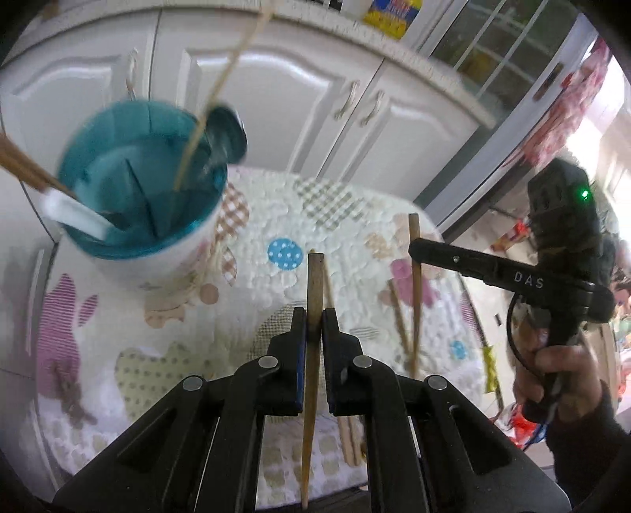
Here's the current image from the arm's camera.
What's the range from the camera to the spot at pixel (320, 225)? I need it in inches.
The depth is 12.4 inches.
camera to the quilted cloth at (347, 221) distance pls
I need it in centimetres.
Close to 33.6 centimetres.
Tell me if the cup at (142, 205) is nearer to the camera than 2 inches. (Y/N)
N.
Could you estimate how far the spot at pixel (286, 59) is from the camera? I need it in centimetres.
About 33.6 centimetres from the camera.
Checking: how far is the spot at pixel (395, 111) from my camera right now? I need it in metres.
It's roughly 0.492 metres from the lens.
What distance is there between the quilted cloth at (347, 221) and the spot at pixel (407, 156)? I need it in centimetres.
Best guess: 46.9 centimetres.
